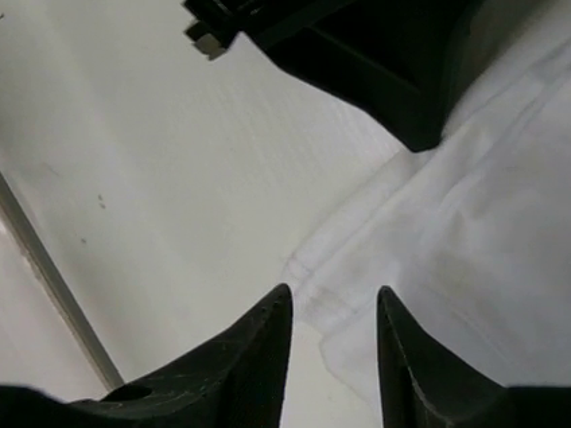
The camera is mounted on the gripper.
<question>What's farther from the viewpoint: the point at (427, 311) or the point at (78, 205)?</question>
<answer>the point at (78, 205)</answer>
<question>What's farther from the viewpoint: the point at (369, 415) or the point at (104, 167)?</question>
<answer>the point at (104, 167)</answer>
<question>What's farther from the viewpoint: the point at (66, 0) or the point at (348, 144)?</question>
<answer>the point at (66, 0)</answer>
<question>If I'm looking through this camera, how far away is the point at (570, 249)?</question>
<answer>18.1 cm</answer>
